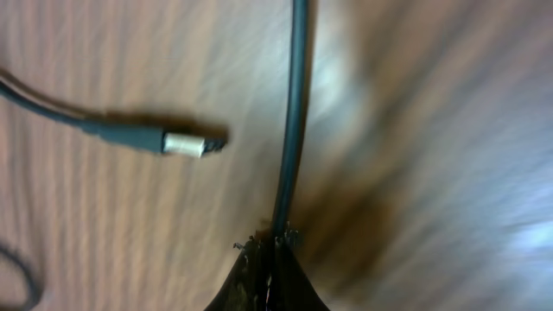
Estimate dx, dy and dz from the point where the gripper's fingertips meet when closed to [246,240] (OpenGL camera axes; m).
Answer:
(-0.010, 0.004, -0.005)

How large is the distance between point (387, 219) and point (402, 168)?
1.7 centimetres

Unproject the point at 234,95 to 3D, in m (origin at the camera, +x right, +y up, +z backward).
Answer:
(-0.012, 0.017, -0.082)

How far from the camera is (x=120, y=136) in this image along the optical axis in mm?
96

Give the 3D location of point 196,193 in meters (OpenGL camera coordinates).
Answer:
(-0.027, -0.014, -0.099)

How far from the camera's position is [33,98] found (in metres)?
0.109

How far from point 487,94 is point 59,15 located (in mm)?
128

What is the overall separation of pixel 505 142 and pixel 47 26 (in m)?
0.141

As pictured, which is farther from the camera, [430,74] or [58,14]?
[58,14]

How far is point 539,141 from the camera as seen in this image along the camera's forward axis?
2.49 inches

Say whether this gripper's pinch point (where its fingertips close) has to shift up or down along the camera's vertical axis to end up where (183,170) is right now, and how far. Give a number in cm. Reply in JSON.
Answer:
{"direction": "up", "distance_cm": 2.9}

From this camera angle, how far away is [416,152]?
0.072 m

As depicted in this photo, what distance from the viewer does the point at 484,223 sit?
73 millimetres

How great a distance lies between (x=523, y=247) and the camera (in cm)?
7.2

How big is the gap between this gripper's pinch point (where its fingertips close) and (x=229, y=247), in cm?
1.8

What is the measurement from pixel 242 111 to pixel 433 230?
0.064m

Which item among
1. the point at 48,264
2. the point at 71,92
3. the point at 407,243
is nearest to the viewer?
the point at 407,243

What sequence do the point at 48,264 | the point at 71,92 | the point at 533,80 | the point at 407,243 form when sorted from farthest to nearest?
the point at 48,264 → the point at 71,92 → the point at 407,243 → the point at 533,80

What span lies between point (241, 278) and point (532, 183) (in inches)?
2.88

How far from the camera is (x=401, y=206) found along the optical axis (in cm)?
7.8

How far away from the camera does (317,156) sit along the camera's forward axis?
8.1 centimetres

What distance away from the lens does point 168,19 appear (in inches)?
3.19

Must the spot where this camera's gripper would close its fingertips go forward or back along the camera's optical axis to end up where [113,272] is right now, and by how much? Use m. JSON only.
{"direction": "forward", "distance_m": 0.036}

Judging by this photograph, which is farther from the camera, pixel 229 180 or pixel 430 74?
pixel 229 180

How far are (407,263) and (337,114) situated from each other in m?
0.050

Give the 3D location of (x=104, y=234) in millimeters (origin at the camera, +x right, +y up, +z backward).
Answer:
(-75, -36, -123)
